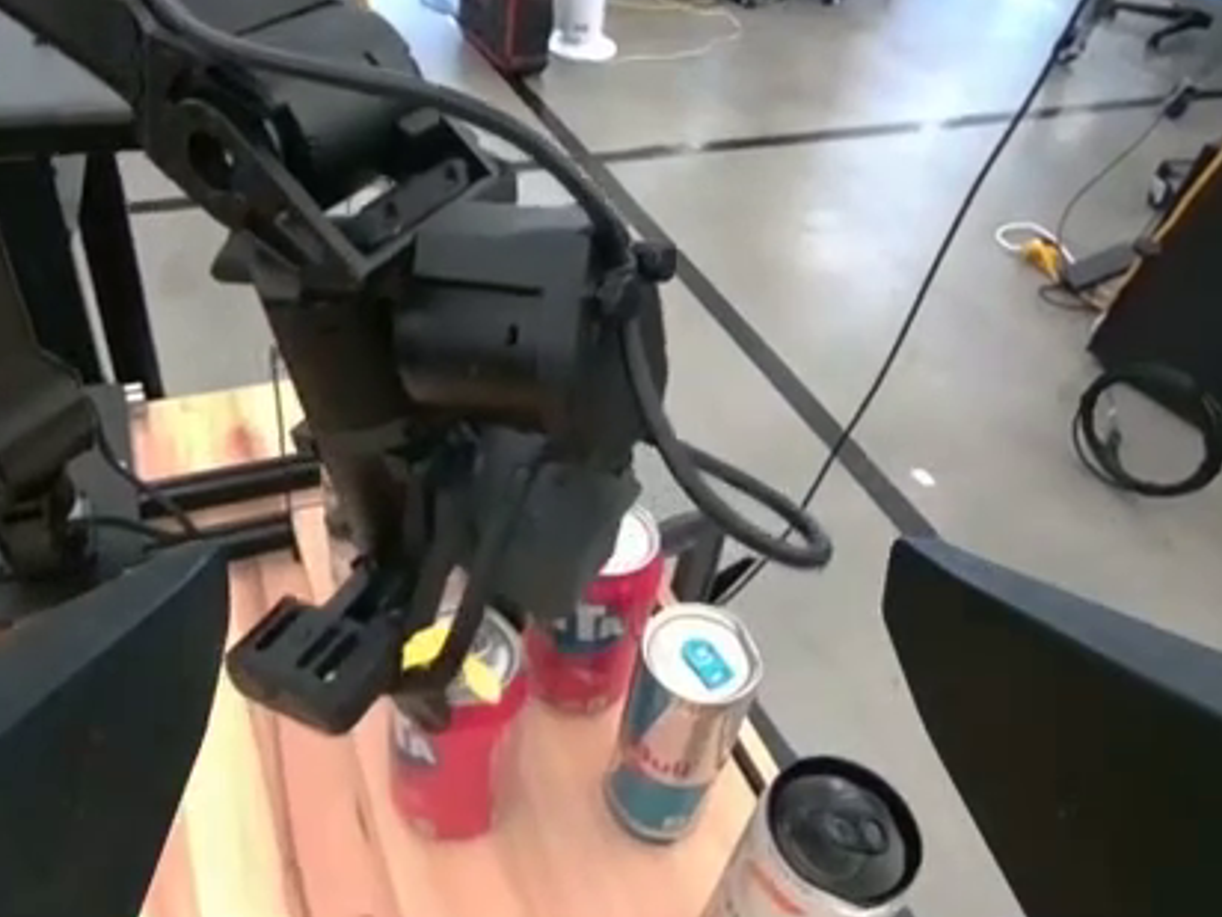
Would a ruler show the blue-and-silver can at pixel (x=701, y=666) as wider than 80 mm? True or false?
false
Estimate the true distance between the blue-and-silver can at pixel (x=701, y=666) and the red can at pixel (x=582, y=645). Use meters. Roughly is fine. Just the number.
0.09
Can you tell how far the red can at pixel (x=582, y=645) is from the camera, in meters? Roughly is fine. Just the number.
0.50
